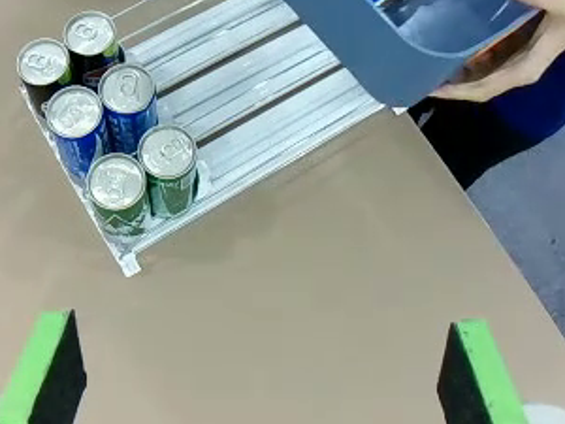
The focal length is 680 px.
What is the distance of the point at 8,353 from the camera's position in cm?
64.7

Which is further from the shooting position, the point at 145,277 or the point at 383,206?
the point at 383,206

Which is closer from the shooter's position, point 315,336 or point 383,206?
point 315,336

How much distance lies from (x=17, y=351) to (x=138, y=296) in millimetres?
138

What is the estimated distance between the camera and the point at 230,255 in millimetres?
708

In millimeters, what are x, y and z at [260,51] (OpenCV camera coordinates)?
(-25, -187, 779)

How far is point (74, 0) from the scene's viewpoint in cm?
77.3

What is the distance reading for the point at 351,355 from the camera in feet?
2.273

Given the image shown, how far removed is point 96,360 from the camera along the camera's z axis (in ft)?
2.158

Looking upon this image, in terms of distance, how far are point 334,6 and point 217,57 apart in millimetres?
281

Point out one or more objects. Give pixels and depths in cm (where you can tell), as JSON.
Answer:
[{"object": "bin", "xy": [439, 51]}, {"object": "dispenser", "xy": [253, 80], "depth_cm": 76.7}]

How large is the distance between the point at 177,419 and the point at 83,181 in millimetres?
260

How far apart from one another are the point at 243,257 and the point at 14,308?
0.809ft

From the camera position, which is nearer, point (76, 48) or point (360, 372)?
point (76, 48)

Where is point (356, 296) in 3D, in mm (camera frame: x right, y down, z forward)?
(79, 90, 712)

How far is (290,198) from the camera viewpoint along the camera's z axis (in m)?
0.734

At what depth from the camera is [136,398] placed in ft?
2.141

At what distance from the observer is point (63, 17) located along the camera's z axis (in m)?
0.764
